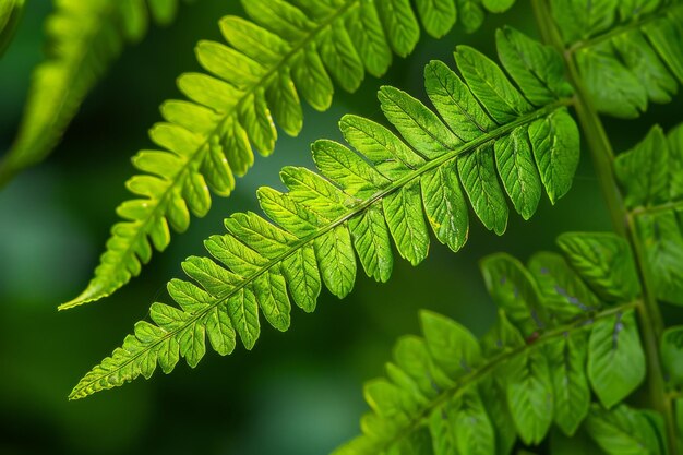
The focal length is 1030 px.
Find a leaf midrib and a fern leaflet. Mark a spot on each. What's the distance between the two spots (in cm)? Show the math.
Leaf midrib: at (347, 217), depth ≈ 18.9 cm
Fern leaflet: at (368, 204), depth ≈ 18.9 cm
Difference across the image ≈ 0.5 cm
Depth difference = 18.9 - 18.9 = 0.0 cm
Total distance = √(difference across the image² + depth difference²) = √(0.5² + 0.0²) = 0.5 cm
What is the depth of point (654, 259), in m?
0.205
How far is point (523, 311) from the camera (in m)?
0.209
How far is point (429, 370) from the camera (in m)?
0.213
